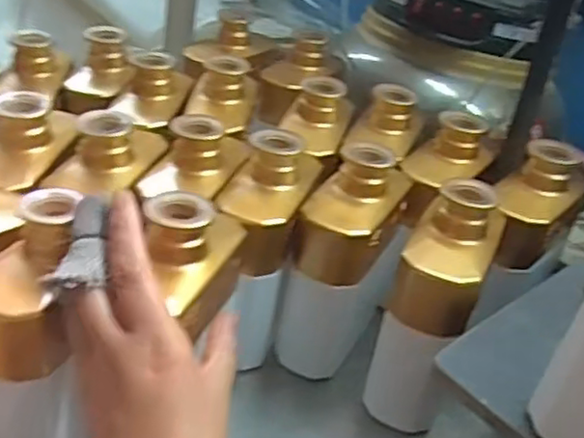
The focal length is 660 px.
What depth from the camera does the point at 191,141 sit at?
0.458 meters

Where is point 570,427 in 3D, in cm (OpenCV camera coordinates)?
(13.2, 9.9, 32.0)

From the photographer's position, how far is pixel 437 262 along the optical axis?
16.36 inches

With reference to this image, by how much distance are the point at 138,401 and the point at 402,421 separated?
234 mm

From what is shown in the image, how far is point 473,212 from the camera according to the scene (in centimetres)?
43.2

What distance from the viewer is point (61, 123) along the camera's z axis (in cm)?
47.9

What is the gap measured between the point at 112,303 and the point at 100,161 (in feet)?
0.547

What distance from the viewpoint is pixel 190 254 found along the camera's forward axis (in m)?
0.371

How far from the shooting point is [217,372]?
336 mm

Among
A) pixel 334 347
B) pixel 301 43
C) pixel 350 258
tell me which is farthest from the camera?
pixel 301 43

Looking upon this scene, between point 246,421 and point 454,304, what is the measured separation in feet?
0.518

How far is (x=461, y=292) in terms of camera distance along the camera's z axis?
16.31 inches

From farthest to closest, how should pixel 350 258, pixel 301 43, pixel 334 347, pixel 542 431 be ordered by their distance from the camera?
pixel 301 43, pixel 334 347, pixel 350 258, pixel 542 431

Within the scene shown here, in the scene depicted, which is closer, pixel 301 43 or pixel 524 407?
pixel 524 407

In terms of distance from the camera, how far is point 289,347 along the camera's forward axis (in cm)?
50.4

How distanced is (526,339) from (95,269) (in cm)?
24.8

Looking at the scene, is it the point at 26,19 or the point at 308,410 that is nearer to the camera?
the point at 308,410

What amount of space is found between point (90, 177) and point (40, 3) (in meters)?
0.532

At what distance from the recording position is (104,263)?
0.311m

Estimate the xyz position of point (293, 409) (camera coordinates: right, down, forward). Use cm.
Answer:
(0.1, 13.6, 46.9)

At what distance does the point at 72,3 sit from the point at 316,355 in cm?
70.1

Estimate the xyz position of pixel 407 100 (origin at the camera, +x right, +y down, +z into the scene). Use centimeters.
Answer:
(9.6, -9.8, 55.2)

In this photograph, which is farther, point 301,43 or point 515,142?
point 301,43
